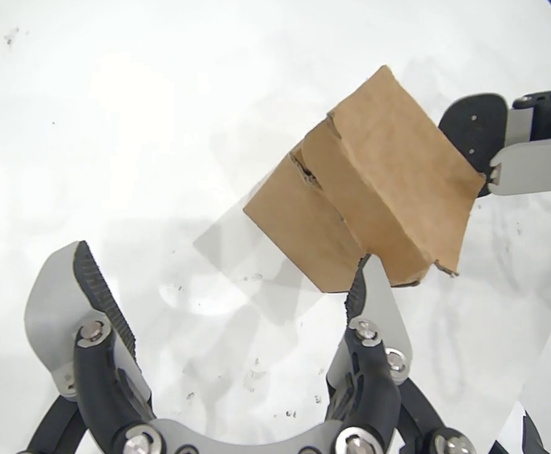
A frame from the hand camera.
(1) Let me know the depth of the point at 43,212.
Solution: ~6.1 in
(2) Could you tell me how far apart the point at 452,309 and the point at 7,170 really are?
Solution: ~12.8 in
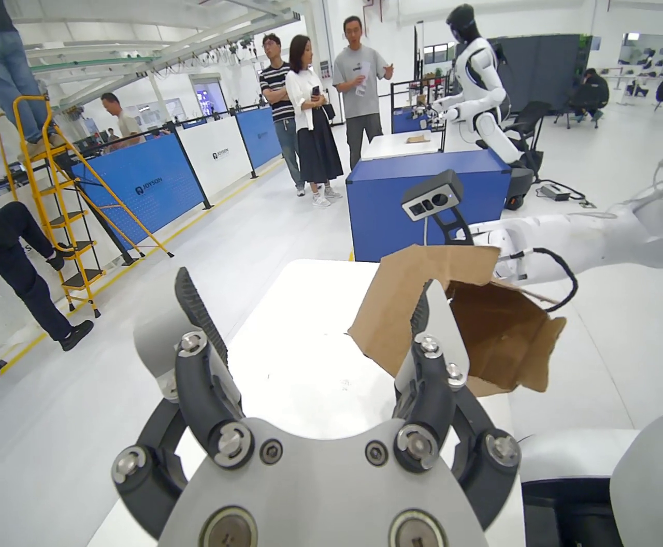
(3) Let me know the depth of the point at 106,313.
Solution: ~78.1 in
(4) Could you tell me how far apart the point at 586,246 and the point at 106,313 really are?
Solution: ~108.3 in
